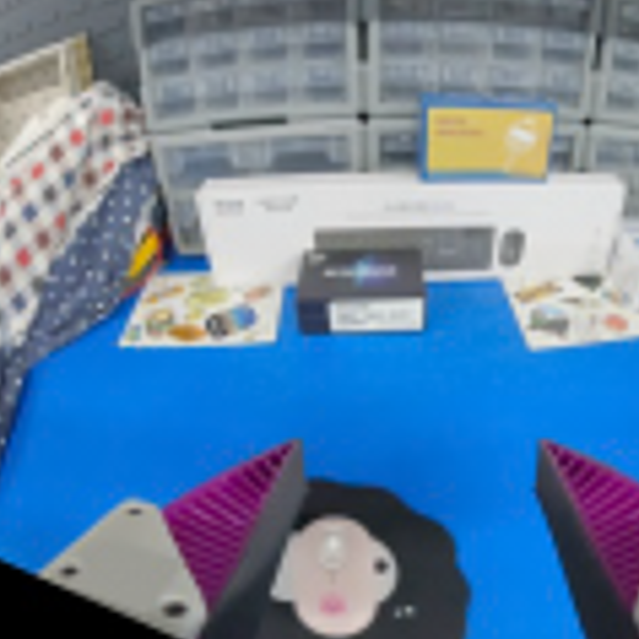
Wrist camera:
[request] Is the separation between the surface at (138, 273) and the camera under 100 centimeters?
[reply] Yes.
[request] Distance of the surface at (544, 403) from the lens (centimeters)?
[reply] About 43.6 centimeters.
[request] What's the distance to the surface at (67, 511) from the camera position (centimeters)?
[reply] About 39.4 centimeters.
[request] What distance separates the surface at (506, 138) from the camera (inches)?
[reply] About 18.4 inches.
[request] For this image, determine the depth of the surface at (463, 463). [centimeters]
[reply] About 40.3 centimeters.
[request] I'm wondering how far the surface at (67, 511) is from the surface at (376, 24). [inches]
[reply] About 24.3 inches.
